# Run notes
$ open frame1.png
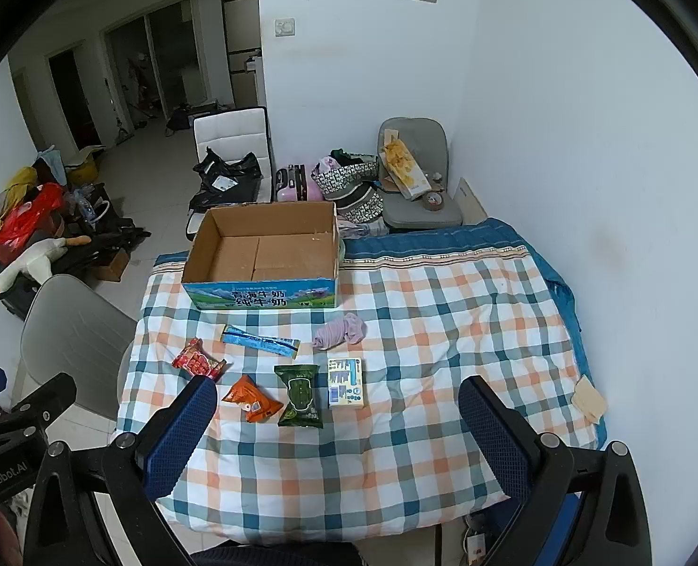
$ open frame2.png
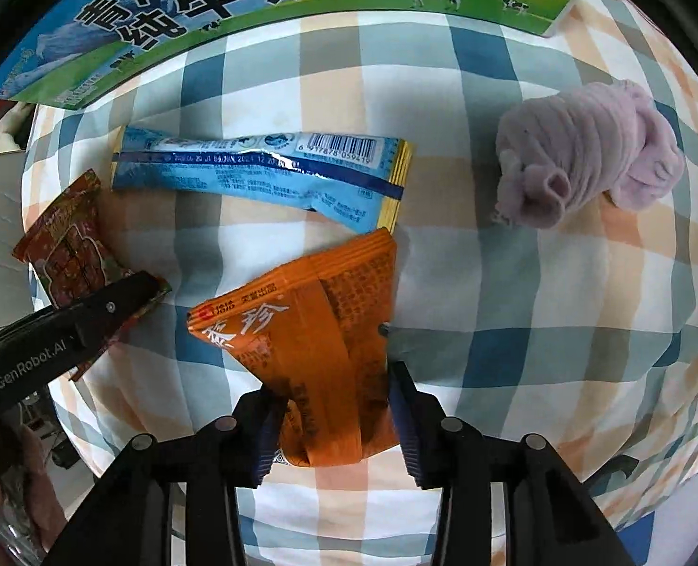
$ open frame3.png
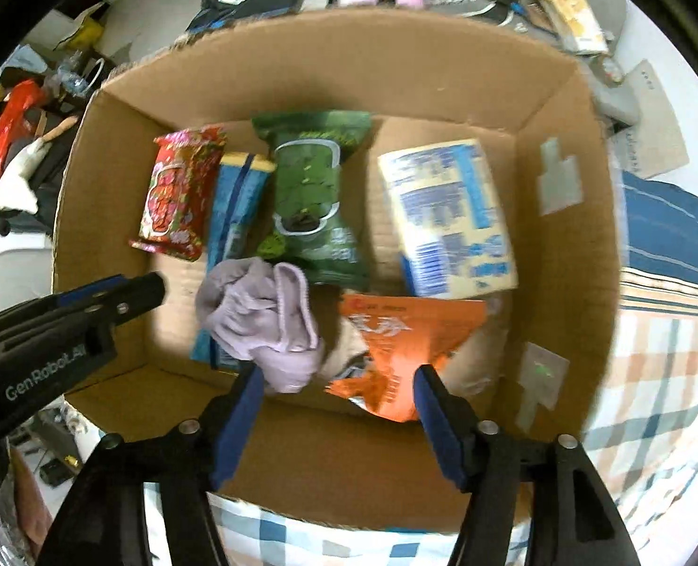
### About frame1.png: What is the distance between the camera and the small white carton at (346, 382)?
That's 50.3 cm.

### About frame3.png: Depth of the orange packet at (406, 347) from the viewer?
The depth is 14.3 cm.

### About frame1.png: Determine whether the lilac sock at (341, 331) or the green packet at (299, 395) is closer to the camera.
The green packet, by the look of it.

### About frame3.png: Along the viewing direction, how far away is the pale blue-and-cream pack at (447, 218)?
Estimated at 14.9 cm.

